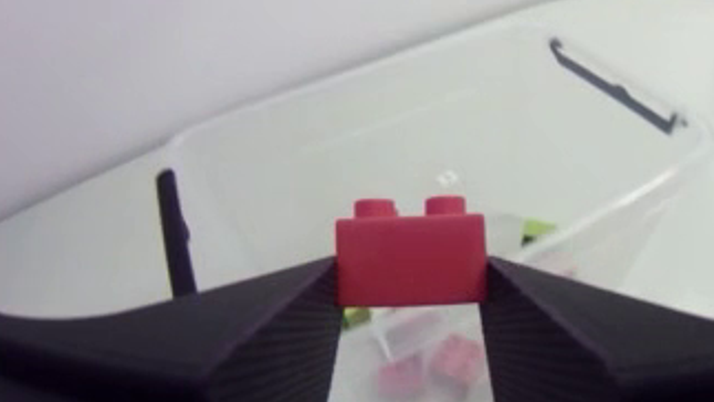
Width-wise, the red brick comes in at 19 mm.
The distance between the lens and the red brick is 104 mm.
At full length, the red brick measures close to 32 mm.
